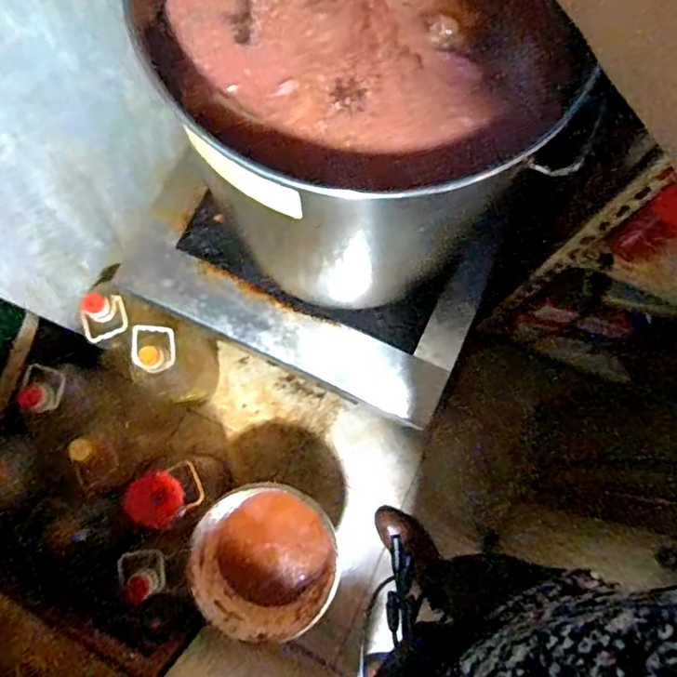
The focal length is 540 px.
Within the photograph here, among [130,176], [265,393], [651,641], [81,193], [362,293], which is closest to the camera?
[651,641]

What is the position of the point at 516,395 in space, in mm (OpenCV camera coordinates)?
(449, 144, 1367)

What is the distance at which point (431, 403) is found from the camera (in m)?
1.031

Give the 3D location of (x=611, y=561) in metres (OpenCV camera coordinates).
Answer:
(0.640, 0.522, 1.271)

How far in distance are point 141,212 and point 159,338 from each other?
1.241 feet

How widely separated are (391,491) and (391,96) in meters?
1.028

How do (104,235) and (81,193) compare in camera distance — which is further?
(104,235)

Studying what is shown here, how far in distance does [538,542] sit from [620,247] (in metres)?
0.854

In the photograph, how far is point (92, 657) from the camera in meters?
0.811

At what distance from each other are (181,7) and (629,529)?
4.432ft

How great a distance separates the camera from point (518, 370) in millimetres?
1349

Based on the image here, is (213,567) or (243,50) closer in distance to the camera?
(243,50)

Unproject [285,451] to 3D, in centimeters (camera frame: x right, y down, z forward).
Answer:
(-13.7, 29.4, 140.9)

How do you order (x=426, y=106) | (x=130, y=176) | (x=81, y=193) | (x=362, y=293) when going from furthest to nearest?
(x=130, y=176)
(x=81, y=193)
(x=362, y=293)
(x=426, y=106)

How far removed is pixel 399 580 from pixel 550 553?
41.07 inches

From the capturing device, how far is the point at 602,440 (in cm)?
127.5

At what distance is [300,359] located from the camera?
3.368 ft

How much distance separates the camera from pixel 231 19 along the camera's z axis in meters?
0.663

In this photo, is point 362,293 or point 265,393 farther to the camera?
point 265,393

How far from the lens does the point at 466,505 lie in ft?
4.631

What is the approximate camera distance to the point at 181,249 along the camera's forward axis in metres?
1.036

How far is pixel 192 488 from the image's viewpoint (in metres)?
1.136

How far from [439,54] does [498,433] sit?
99.2cm
